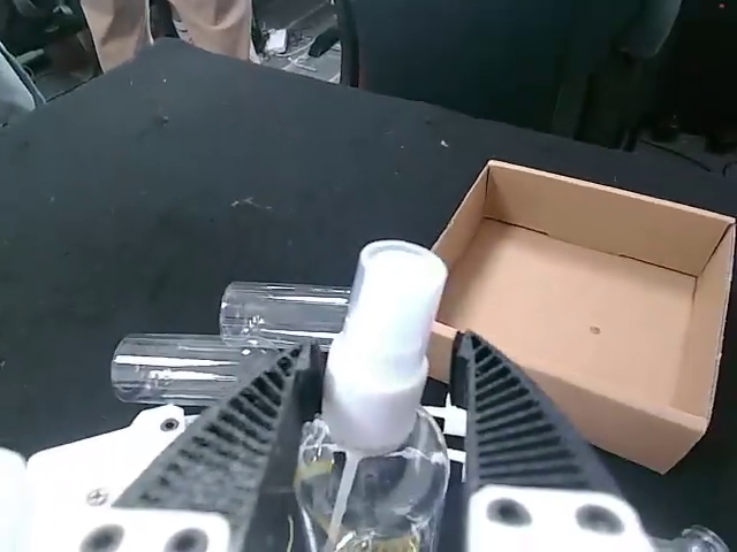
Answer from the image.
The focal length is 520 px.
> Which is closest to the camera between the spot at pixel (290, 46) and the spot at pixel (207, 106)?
the spot at pixel (207, 106)
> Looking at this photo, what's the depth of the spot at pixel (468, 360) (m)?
about 0.118 metres
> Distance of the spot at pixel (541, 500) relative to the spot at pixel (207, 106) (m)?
about 0.527 metres
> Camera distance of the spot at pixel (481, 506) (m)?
about 0.078 metres
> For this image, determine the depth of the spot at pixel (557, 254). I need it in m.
about 0.366 metres
